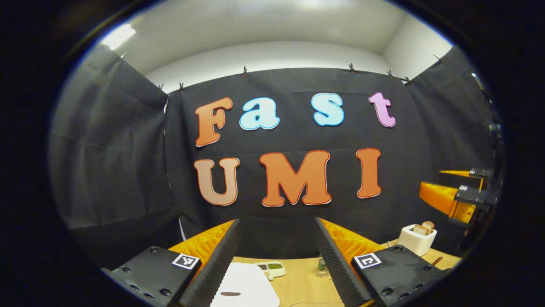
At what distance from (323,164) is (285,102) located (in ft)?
1.450

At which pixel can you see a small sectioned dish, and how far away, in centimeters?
(271, 269), 55.0 centimeters

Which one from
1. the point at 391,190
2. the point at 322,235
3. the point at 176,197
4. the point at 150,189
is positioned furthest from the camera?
the point at 176,197

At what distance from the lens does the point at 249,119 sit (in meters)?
0.855

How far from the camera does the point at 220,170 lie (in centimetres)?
84.5

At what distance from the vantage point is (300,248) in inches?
26.39

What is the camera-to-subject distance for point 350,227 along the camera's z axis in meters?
0.624

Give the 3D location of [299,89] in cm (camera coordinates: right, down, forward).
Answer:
(15.9, -42.5, 81.4)

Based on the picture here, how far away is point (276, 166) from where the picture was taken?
75.4 centimetres

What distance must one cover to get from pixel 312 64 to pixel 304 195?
1067 millimetres

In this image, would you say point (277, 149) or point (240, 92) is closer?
point (277, 149)

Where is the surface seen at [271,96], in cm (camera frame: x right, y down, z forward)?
(-0.5, -38.8, 85.7)

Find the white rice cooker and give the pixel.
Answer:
[244, 296]

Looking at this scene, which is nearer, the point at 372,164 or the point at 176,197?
the point at 372,164

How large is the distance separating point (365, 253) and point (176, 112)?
1325 mm

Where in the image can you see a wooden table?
(302,284)

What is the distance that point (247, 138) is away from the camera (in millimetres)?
831

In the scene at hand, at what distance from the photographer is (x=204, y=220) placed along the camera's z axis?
2.866 ft

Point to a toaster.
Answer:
[417,238]

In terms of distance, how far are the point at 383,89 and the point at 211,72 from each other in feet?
4.226

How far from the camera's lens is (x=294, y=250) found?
67.4 centimetres
